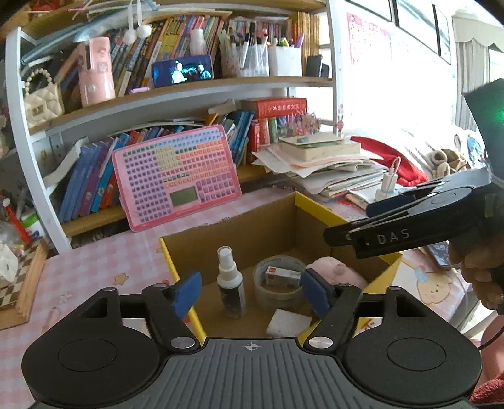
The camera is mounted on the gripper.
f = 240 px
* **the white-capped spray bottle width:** 1.2 inches
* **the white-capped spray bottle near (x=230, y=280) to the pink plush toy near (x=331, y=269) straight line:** 4.9 inches
